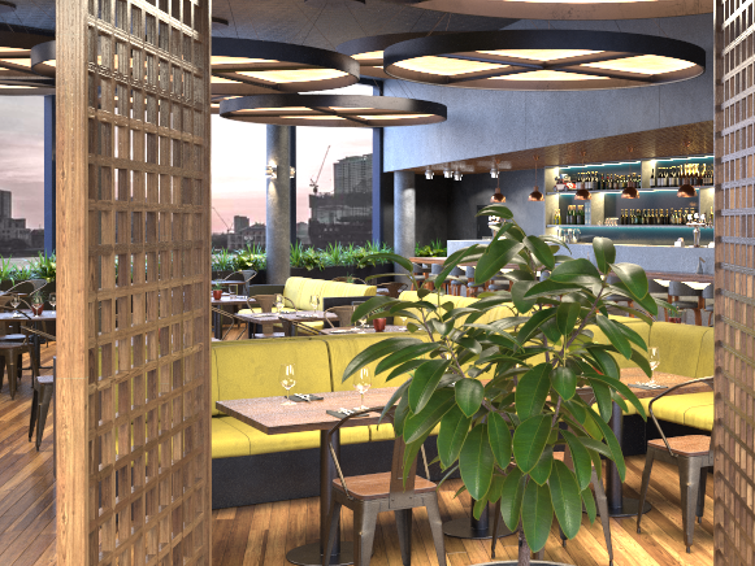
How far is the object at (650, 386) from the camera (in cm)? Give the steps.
Opposite edges: (628, 386), (668, 386)
True size ≈ 23.1 cm
Size in pixels = 668 − 628 = 40 px
Focal length ≈ 1150 px
Depth = focal length × true size / size in pixels = 1150 × 23.1 / 40 = 664.1 cm
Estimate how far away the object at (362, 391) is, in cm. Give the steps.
Opposite edges: (363, 367), (363, 410)
True size ≈ 21.7 cm
Size in pixels = 410 − 367 = 43 px
Depth = focal length × true size / size in pixels = 1150 × 21.7 / 43 = 580.3 cm
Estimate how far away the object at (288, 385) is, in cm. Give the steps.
Opposite edges: (288, 363), (288, 403)
True size ≈ 20.5 cm
Size in pixels = 403 − 363 = 40 px
Depth = focal length × true size / size in pixels = 1150 × 20.5 / 40 = 589.4 cm
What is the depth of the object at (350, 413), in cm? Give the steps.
Opposite edges: (326, 413), (368, 411)
True size ≈ 21.0 cm
Size in pixels = √((368 − 326)² + (413 − 411)²) = 42 px
Depth = focal length × true size / size in pixels = 1150 × 21.0 / 42 = 575.0 cm
